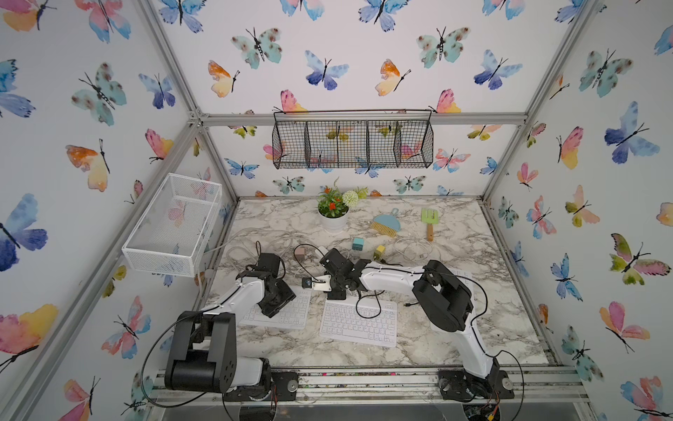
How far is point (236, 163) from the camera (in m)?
1.13
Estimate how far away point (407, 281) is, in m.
0.57
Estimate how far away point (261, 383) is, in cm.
65.1
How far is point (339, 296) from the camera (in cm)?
85.3
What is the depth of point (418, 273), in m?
0.57
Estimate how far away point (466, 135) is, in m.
1.03
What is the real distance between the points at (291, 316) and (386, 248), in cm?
43.9
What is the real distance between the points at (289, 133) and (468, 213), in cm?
83.4
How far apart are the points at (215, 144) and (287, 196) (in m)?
0.37
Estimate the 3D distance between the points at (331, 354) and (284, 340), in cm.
15.6
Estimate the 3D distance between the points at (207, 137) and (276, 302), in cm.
67.9
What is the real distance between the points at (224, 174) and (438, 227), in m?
0.95
